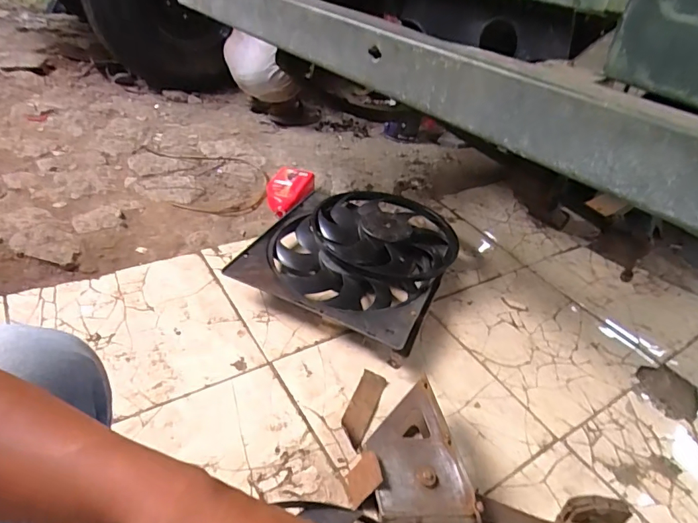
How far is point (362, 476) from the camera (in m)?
0.70
